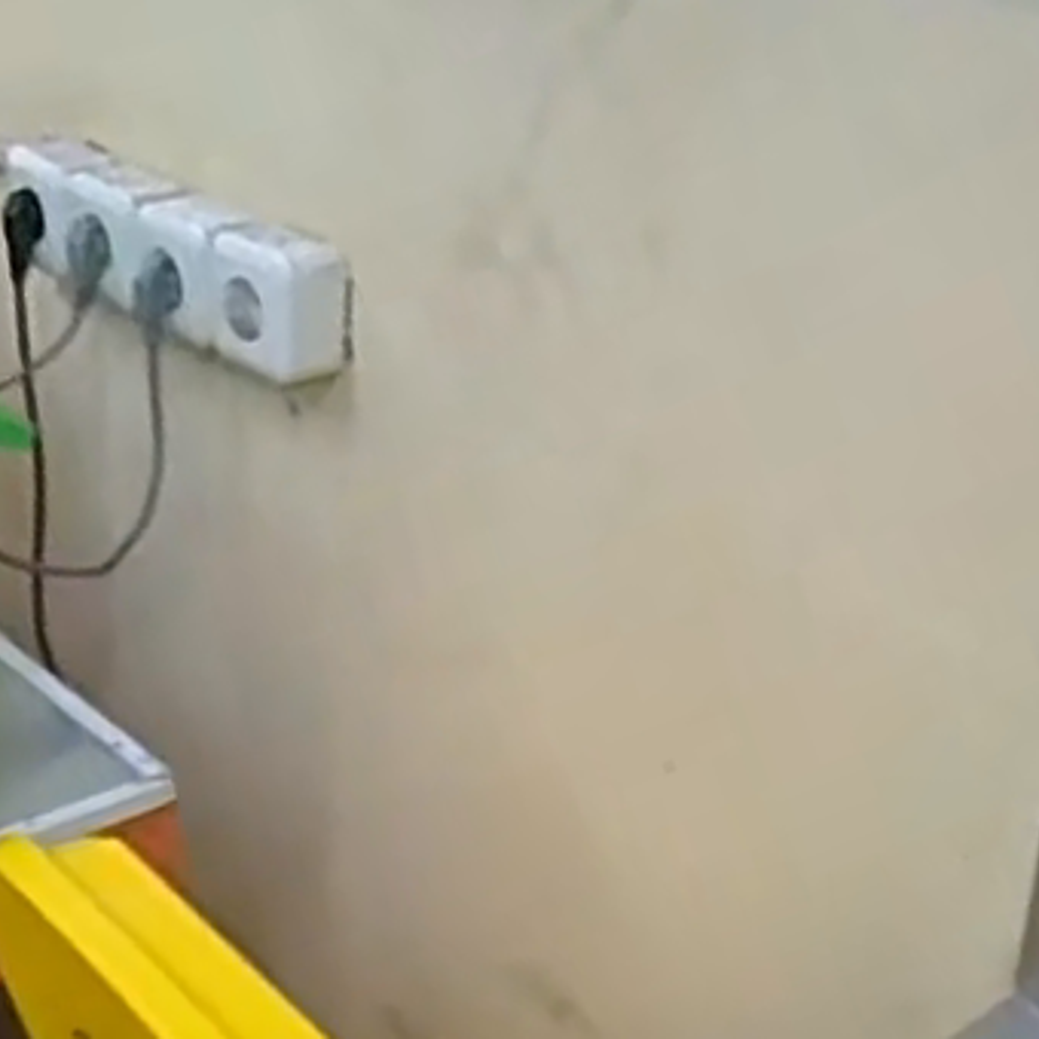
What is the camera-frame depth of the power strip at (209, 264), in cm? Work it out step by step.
Opposite edges: (7, 185), (351, 325)
Actual size parallel to the image plane ~ 23.8 cm
Size in pixels = sqrt((351 - 7)**2 + (325 - 185)**2) = 371 px
Focal length ~ 1850 px
Depth = focal length * actual size / size in pixels = 1850 * 23.8 / 371 = 118.7 cm
